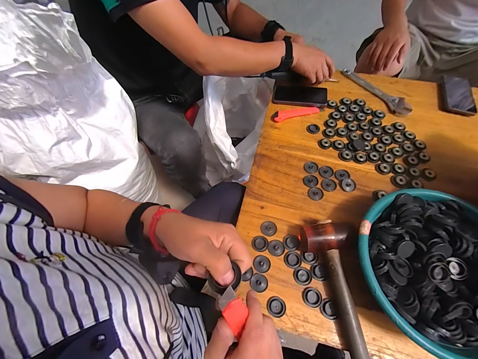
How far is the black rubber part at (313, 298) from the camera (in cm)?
39.4
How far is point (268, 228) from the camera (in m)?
0.46
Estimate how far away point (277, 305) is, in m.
0.39
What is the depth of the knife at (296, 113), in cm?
60.3
